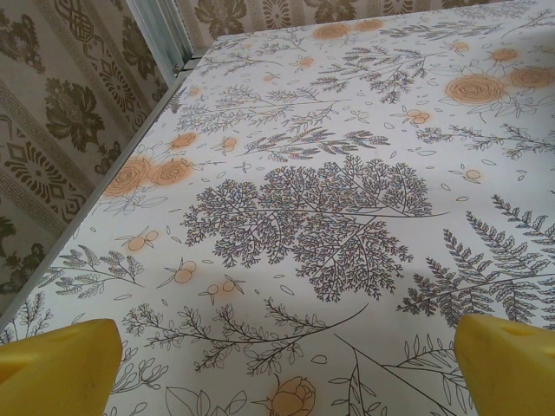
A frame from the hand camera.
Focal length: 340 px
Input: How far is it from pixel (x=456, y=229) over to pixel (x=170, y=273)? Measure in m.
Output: Around 0.164 m.
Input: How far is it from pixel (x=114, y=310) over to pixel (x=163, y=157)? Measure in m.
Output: Around 0.134 m.
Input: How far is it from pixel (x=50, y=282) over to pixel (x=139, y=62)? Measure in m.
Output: Around 0.307 m.
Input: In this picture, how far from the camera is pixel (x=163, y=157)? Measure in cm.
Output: Around 28.0 cm.
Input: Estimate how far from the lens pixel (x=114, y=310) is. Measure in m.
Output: Around 0.192 m.
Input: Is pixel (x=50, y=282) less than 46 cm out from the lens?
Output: Yes.
